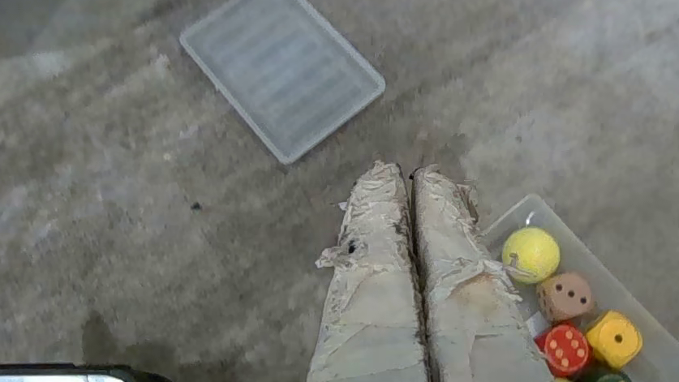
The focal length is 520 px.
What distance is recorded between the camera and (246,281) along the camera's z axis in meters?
0.671

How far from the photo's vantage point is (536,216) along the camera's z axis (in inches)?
23.76

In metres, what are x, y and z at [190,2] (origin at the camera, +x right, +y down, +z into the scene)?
(-0.229, -0.290, 0.827)

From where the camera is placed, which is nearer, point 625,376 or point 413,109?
point 625,376

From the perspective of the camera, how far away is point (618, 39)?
72.8 centimetres

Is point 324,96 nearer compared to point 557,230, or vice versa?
point 557,230

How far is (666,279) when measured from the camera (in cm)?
61.2

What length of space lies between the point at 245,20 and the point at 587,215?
1.833 ft

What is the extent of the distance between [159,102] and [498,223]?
0.504 m

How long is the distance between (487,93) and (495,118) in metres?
0.038

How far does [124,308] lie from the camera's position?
2.227 ft

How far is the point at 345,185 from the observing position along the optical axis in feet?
2.267

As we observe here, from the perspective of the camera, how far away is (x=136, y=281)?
0.688 m

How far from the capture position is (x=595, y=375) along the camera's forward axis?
0.550 m

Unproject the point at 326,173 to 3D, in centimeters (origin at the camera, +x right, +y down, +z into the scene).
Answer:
(-1.7, -2.2, 70.7)

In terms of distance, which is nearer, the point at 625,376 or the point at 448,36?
the point at 625,376

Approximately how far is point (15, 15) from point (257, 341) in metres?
0.655

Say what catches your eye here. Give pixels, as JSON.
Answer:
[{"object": "clear box", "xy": [668, 379]}]
